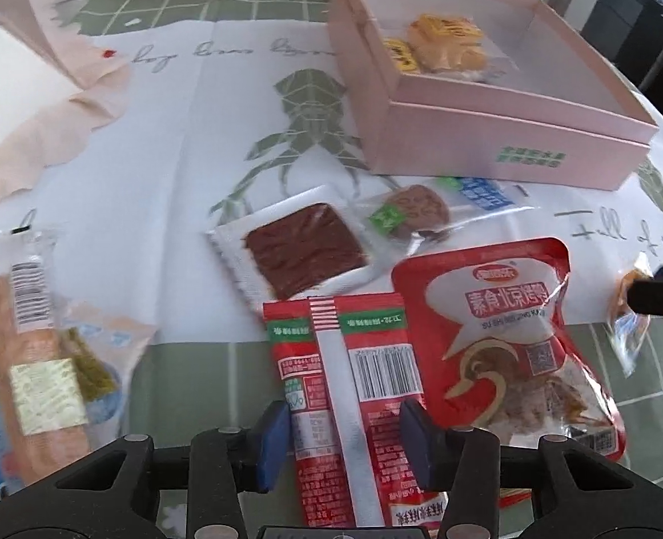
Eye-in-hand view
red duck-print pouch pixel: column 505, row 331
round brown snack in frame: yes
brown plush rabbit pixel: no brown plush rabbit visible
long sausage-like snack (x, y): column 26, row 354
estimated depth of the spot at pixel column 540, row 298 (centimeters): 16.4
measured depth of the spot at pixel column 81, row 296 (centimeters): 18.4
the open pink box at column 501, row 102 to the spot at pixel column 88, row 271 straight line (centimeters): 23.0
